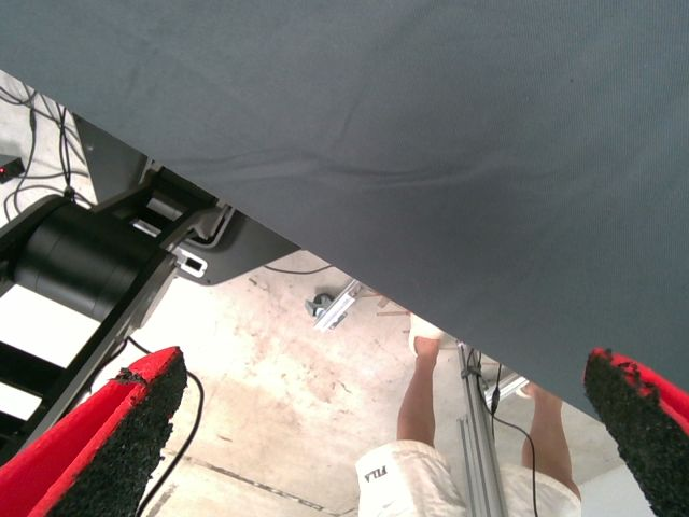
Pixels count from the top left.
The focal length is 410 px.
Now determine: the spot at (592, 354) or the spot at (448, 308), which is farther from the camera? spot at (448, 308)
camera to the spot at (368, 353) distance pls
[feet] 6
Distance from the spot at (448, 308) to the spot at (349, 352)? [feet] 5
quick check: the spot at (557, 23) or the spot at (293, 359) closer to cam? spot at (557, 23)
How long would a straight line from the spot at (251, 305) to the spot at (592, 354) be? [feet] 5
